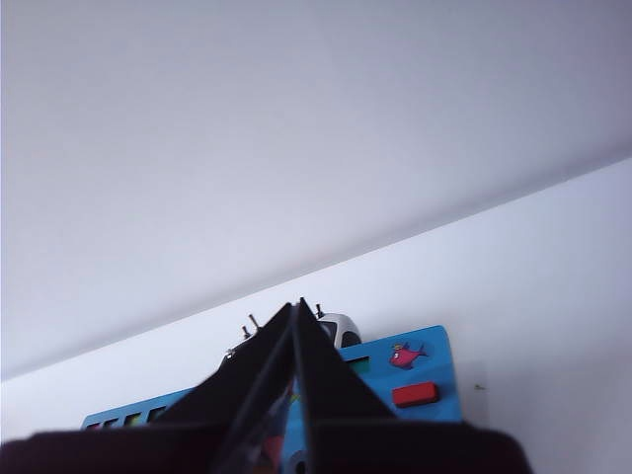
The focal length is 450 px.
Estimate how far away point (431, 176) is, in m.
0.617
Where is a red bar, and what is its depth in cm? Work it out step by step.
Pixel: (415, 394)
Edges: (392, 398), (438, 390)
Size in the image = sqrt((438 - 392)^2 + (398 - 390)^2) = 47 px
Actual size: about 3.4 cm
Distance from the camera = focal length * actual size / size in the image = 450 * 3.4 / 47 = 32.6 cm
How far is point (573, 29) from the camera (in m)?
0.491
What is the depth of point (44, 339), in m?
0.925
